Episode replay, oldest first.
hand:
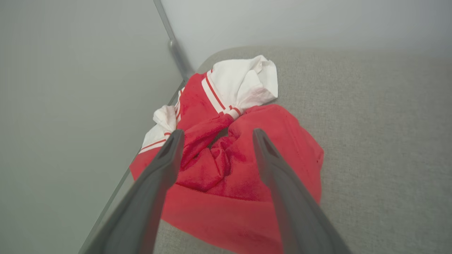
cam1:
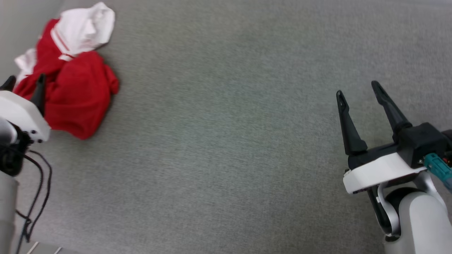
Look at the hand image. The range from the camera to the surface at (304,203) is 0.060m.
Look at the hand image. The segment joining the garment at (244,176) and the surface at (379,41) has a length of 0.526m.
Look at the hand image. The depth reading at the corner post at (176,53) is 0.651m.
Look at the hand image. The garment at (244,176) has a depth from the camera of 0.146m.
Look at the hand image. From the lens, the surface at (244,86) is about 0.251m away.
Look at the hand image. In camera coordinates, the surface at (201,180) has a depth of 0.147m.
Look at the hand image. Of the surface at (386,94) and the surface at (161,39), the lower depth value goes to the surface at (386,94).
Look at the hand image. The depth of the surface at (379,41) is 0.415m.
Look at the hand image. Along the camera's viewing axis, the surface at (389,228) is 0.150m out.
